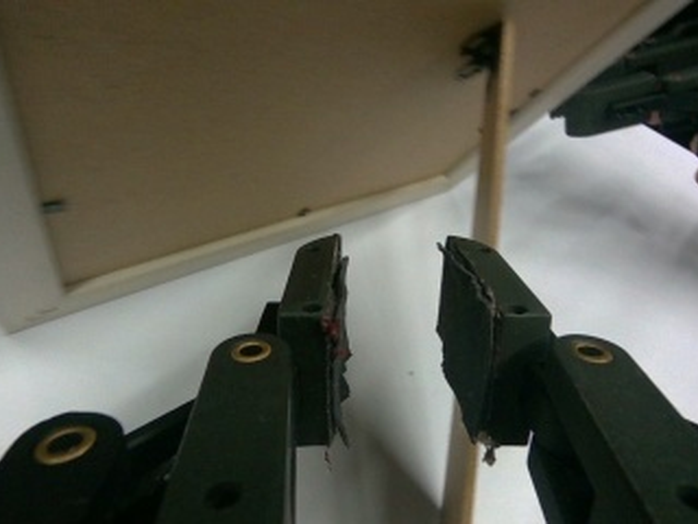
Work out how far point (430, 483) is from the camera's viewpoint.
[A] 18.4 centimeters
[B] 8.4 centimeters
A
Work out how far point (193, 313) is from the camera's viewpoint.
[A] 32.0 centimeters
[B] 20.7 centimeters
B
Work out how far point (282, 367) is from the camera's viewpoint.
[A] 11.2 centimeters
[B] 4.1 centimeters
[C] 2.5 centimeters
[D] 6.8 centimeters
D
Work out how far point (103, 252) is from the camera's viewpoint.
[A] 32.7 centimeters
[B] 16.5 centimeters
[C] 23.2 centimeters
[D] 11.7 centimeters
B
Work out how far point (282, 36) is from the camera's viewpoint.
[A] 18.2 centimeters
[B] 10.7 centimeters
B
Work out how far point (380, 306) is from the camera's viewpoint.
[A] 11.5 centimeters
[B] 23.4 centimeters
B
